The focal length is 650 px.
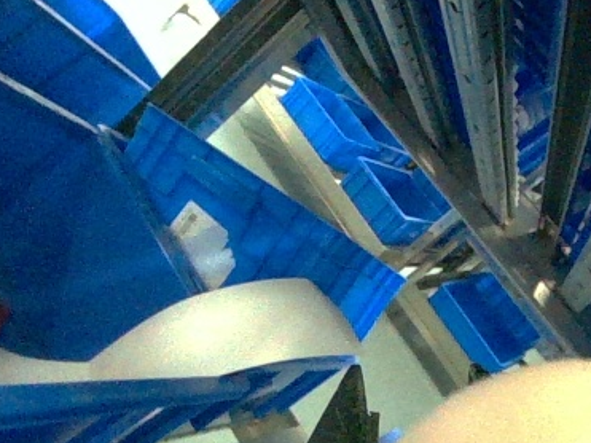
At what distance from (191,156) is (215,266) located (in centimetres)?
13.1

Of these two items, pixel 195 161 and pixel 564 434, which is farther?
pixel 195 161

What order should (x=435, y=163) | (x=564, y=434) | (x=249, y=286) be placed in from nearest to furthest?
(x=564, y=434), (x=249, y=286), (x=435, y=163)

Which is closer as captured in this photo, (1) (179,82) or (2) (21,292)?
(2) (21,292)

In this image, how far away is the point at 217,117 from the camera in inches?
36.25

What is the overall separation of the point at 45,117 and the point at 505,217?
21.51 inches

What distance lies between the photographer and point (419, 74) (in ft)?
2.324

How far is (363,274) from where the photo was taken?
75.0cm

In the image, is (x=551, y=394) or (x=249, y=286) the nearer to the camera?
(x=551, y=394)

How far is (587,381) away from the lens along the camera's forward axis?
0.225ft

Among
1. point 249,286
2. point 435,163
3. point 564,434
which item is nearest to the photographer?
point 564,434

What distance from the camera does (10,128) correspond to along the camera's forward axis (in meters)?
0.653

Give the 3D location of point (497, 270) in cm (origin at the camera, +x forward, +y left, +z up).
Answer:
(80.7, -26.1, -6.3)

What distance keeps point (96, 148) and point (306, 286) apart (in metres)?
0.277

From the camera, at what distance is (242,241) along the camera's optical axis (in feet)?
2.485

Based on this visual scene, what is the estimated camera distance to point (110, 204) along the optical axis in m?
0.725

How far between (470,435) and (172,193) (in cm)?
72.0

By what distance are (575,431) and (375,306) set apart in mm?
705

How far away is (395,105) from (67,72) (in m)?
0.500

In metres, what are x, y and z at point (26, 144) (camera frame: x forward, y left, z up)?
(0.681, 0.270, 0.078)

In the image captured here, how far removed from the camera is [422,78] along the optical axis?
715 mm

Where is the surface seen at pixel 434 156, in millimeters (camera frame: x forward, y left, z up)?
(864, -189, 88)

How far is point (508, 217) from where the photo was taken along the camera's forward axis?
2.656 feet
